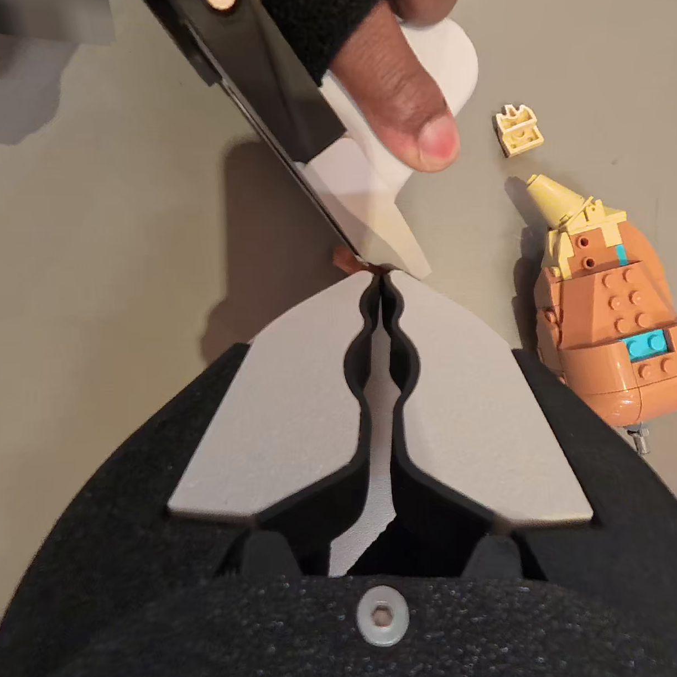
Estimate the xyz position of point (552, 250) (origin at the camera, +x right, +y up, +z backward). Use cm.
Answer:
(8.3, 3.4, -16.1)

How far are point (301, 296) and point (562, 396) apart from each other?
12.5 centimetres

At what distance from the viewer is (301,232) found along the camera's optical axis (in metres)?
0.187

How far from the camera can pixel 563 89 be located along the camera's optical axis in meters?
0.178

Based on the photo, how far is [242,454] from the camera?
76 mm

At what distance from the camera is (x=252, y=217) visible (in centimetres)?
18.7

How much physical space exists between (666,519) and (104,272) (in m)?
0.198

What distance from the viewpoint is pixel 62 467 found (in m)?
0.198

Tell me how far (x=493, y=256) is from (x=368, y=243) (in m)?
0.082

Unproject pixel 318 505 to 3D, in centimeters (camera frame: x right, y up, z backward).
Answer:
(-0.2, -2.5, -7.1)

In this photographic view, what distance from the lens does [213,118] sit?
183mm

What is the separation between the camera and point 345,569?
20.0cm

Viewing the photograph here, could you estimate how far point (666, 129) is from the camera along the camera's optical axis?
0.586 ft

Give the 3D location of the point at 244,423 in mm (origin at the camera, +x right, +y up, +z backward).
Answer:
(-16, -14, -81)

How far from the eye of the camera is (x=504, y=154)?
0.180 meters
